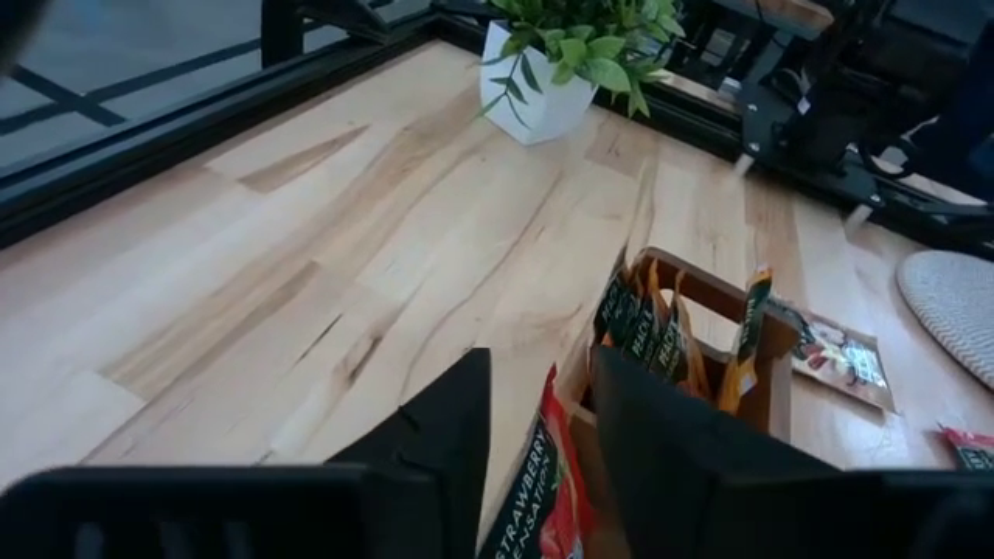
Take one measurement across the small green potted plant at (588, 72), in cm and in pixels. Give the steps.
Actual size ~ 11.9 cm
Edge pixels: (482, 72), (656, 72)
Size in the image = 656 - 482 = 174 px
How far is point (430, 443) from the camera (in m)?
0.065
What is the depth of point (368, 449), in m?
0.064
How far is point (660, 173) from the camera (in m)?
0.404
